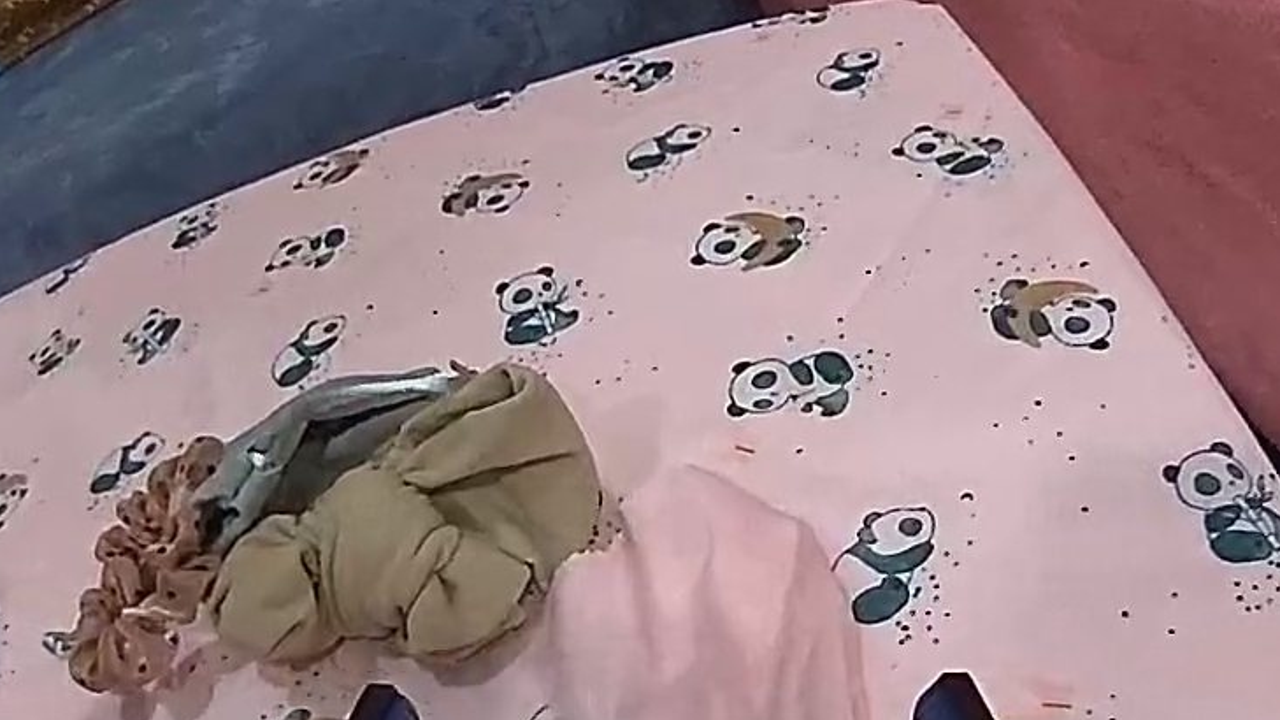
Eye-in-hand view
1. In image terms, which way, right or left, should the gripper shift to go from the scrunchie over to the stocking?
right
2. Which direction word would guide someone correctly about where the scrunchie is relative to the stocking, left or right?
left
